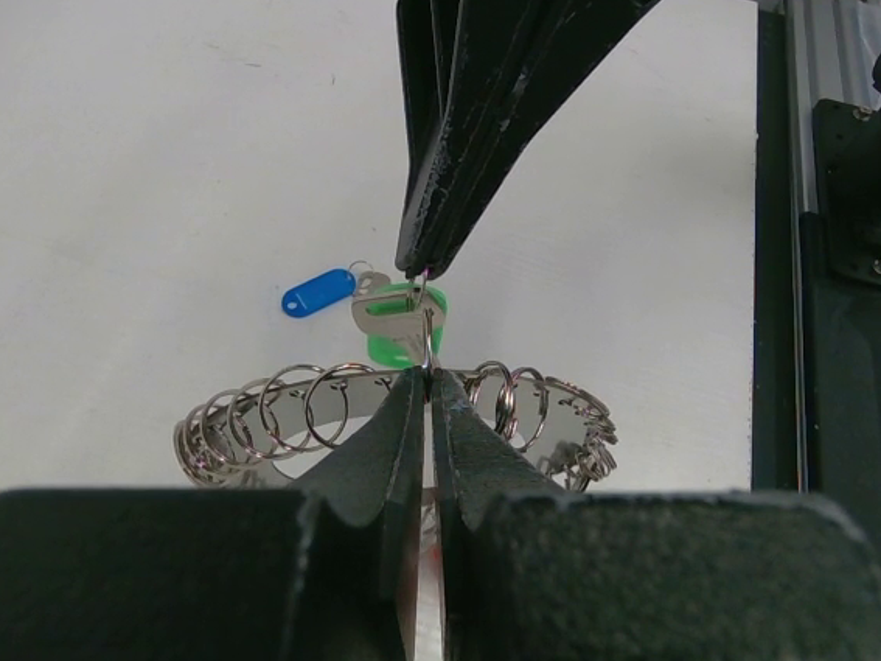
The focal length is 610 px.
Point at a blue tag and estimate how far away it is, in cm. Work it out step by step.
Pixel: (331, 286)
Opposite edges: (283, 309), (353, 276)
Size in the image = sqrt((353 - 283)^2 + (309 - 276)^2) = 77 px
Actual size: about 4.8 cm
Distance from the camera = focal length * actual size / size in the image = 610 * 4.8 / 77 = 38.0 cm
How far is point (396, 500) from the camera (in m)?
0.072
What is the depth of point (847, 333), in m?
0.395
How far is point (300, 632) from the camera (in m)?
0.032
